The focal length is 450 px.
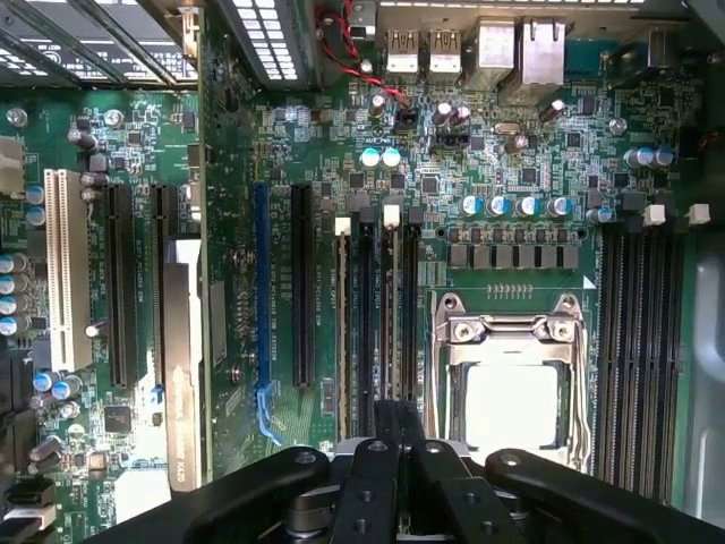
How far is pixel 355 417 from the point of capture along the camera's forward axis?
0.674 ft

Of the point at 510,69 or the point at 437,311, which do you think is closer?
the point at 510,69

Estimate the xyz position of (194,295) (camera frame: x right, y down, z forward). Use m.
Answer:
(-0.050, 0.005, 0.134)

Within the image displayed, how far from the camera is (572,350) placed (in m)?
0.205

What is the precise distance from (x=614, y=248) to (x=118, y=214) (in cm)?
22.4

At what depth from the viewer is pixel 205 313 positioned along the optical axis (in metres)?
0.133

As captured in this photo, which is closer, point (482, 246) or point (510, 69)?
point (510, 69)

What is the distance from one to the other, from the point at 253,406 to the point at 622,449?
0.175 m

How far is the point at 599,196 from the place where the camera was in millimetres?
205

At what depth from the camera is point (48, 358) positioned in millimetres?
196

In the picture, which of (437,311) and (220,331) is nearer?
(220,331)

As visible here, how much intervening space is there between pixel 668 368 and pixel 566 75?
145mm

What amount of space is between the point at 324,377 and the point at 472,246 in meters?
0.091

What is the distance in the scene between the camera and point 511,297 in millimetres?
207

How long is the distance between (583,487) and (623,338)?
14.5 centimetres

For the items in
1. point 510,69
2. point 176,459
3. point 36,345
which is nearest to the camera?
point 176,459

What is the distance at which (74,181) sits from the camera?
0.612 ft

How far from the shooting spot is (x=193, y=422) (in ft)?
0.444

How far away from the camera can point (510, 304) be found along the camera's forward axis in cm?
20.7

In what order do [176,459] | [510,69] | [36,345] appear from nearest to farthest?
1. [176,459]
2. [510,69]
3. [36,345]

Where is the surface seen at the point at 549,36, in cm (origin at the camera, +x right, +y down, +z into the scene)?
(7.3, -9.3, 17.2)

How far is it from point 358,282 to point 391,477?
0.115 metres

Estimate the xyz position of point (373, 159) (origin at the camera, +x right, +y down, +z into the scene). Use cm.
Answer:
(0.5, -5.1, 19.4)
